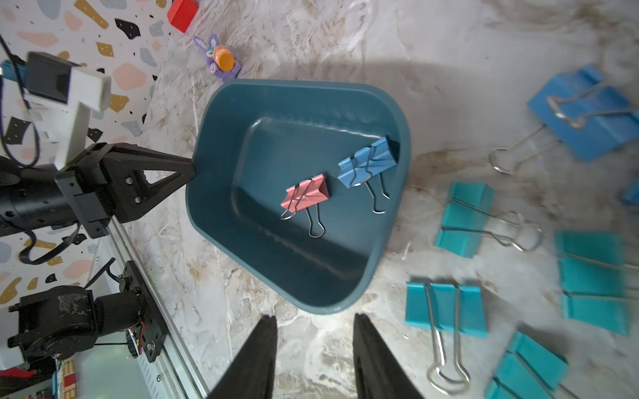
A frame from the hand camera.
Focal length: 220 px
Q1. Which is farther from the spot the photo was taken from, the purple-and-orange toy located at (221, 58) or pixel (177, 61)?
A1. pixel (177, 61)

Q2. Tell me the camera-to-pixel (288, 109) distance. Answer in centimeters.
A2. 26

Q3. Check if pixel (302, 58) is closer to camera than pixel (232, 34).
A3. yep

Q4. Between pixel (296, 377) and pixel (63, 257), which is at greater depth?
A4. pixel (63, 257)

